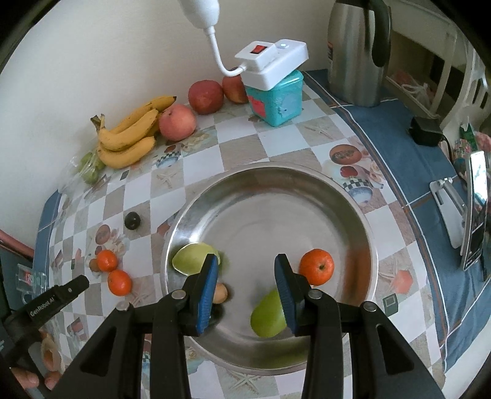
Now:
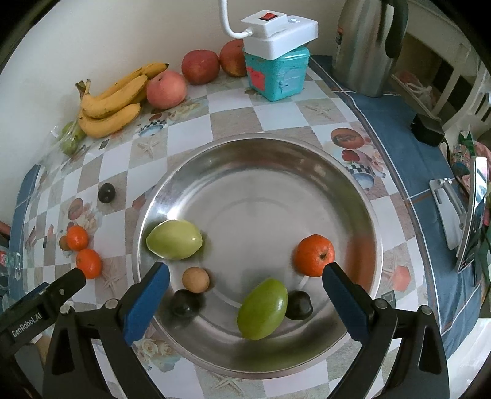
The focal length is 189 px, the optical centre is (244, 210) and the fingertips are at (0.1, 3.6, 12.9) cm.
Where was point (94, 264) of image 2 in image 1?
[124, 282]
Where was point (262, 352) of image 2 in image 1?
[275, 352]
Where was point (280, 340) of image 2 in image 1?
[290, 341]
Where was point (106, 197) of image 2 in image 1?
[132, 225]
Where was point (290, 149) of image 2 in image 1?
[291, 174]
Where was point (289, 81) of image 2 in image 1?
[287, 106]
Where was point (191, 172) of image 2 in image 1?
[207, 200]
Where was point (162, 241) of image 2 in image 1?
[186, 261]
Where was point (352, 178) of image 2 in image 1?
[347, 195]
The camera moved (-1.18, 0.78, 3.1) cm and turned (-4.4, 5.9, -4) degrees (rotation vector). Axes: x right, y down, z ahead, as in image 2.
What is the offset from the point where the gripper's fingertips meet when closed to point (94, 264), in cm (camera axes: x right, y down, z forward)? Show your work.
Same point in image 1: (124, 282)
Lens distortion: too large to triangulate
Estimated depth ≈ 17.0 cm
Right of the camera ≈ -18.4 cm
Down from the camera ≈ 6.5 cm
From the fingertips = (right, down, depth) − fingertips = (-18.4, 6.5, 17.0) − (0.1, 3.6, 12.9) = (-18.5, 2.9, 4.1) cm
If I closed now, would that point be between the fingertips? no
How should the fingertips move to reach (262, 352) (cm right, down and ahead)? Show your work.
Same point in image 1: (275, 352)
Lens distortion: too large to triangulate
Estimated depth ≈ 13.5 cm
Right of the camera ≈ 1.7 cm
Down from the camera ≈ 12.8 cm
From the fingertips = (right, down, depth) − fingertips = (1.7, 12.8, 13.5) − (0.1, 3.6, 12.9) = (1.6, 9.2, 0.6) cm
If I closed now, would that point be between the fingertips? no
